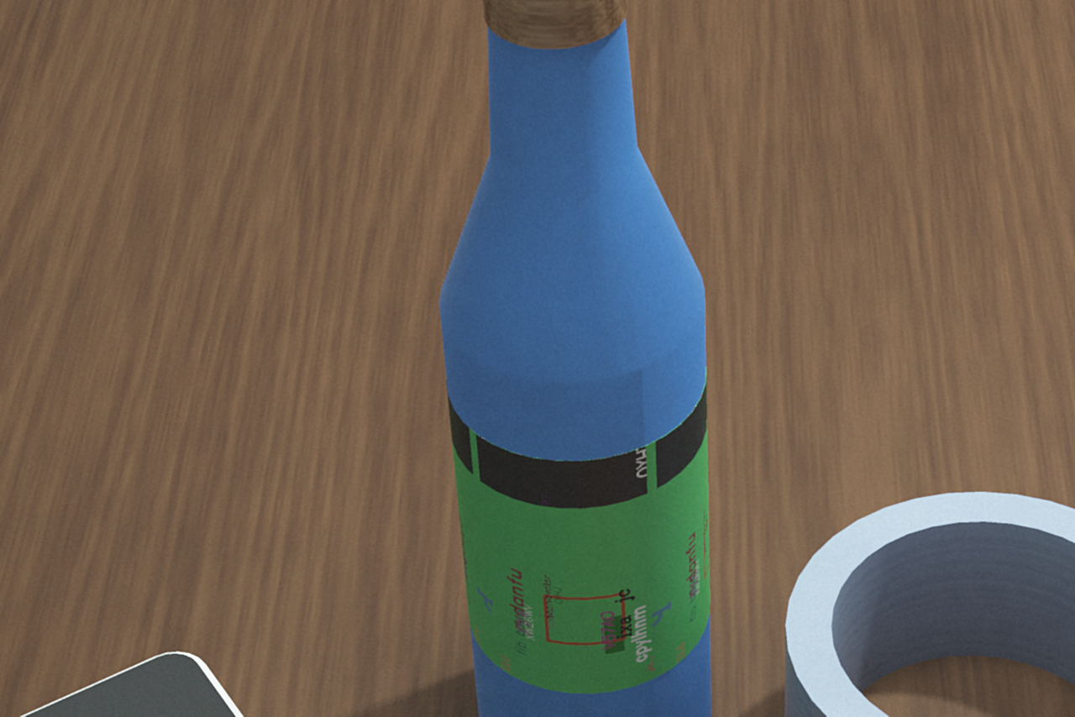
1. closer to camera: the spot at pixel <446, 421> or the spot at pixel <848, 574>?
the spot at pixel <848, 574>
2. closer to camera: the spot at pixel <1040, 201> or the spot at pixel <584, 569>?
the spot at pixel <584, 569>
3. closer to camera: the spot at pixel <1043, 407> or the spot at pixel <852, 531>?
the spot at pixel <852, 531>
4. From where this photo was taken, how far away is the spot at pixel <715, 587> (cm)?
approx. 73.2 cm
